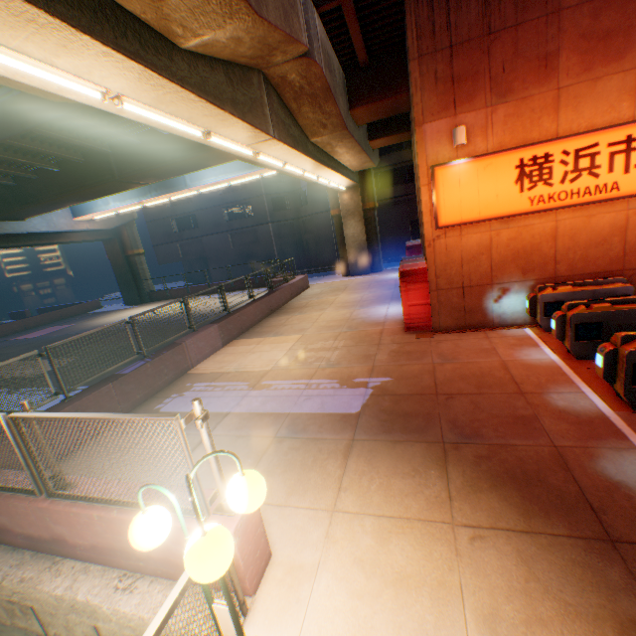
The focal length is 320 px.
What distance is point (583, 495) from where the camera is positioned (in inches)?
151

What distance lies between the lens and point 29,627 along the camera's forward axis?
472cm

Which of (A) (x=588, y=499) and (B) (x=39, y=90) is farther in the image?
(B) (x=39, y=90)

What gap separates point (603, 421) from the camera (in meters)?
4.95

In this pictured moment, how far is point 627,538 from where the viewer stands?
3.30 m

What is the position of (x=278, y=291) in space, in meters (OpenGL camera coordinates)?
(-2.15, 1.44, -17.41)

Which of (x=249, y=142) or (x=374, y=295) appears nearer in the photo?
(x=249, y=142)

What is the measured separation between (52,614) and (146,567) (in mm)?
2101

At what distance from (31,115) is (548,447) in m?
18.3

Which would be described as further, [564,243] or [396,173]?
[396,173]

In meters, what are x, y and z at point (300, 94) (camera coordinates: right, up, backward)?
(-0.50, 6.44, -9.18)

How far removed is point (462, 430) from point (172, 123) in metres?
7.80

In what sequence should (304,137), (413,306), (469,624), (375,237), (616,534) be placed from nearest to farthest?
(469,624)
(616,534)
(413,306)
(304,137)
(375,237)

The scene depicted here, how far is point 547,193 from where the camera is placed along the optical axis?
7961 mm

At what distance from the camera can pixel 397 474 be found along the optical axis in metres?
4.65

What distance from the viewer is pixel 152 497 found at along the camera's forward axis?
3.74 m

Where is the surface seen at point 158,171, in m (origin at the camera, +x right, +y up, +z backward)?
(-7.60, 6.98, -15.15)

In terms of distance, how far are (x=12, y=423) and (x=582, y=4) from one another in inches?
502

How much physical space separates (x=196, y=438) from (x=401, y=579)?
182 inches

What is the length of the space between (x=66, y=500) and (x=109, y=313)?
28311mm

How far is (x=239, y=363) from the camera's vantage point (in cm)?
1024

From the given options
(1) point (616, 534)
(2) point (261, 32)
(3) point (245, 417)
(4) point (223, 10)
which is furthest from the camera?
(3) point (245, 417)

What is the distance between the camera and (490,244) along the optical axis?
28.9 feet
